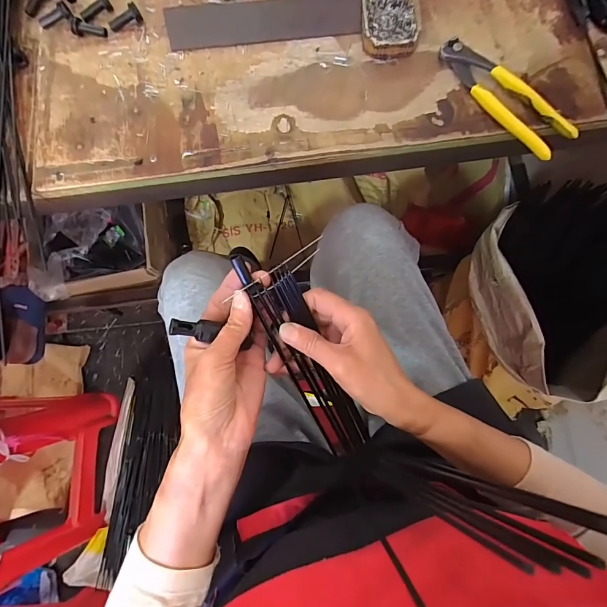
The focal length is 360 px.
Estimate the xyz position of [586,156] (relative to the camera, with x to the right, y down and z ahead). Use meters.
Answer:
(0.561, -0.292, 0.716)

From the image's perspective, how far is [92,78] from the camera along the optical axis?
41.3 cm

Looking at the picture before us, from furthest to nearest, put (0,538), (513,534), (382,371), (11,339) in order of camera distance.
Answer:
(0,538) > (11,339) > (382,371) > (513,534)

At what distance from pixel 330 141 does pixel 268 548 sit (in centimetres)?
44.1

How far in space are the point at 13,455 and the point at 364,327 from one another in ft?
2.76

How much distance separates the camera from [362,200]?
104.0cm

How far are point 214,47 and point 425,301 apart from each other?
386 millimetres

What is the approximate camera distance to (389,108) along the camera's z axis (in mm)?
391

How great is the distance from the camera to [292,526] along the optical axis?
1.284 ft

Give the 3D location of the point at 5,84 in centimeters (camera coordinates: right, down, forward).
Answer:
(-33.1, -24.2, 40.1)

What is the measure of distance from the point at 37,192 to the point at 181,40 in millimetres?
234

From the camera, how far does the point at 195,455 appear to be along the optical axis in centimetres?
26.3

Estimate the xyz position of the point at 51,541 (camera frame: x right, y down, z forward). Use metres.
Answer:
(-0.584, 0.550, 0.836)

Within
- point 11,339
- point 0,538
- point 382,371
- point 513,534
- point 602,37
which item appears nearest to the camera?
point 513,534

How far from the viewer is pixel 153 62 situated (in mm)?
415

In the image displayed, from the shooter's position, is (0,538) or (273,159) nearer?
(273,159)

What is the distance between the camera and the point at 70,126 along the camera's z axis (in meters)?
0.41

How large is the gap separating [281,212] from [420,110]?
76.8cm

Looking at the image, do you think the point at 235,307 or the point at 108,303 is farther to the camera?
the point at 108,303

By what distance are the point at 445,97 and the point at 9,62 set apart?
486 mm

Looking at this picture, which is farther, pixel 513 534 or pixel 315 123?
pixel 315 123

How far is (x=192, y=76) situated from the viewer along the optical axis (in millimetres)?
410

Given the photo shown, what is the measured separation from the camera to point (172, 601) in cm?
28.4
